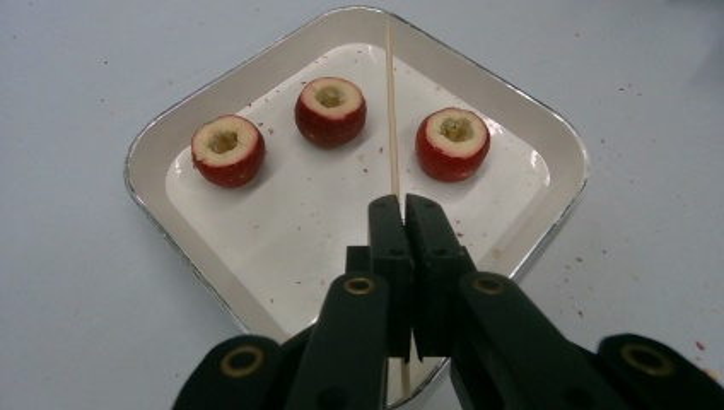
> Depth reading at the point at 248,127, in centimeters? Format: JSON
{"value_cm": 15}
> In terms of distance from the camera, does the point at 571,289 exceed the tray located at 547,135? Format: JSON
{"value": false}
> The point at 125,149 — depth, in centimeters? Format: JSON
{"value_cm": 17}
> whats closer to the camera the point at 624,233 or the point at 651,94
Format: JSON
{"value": "point at 624,233"}
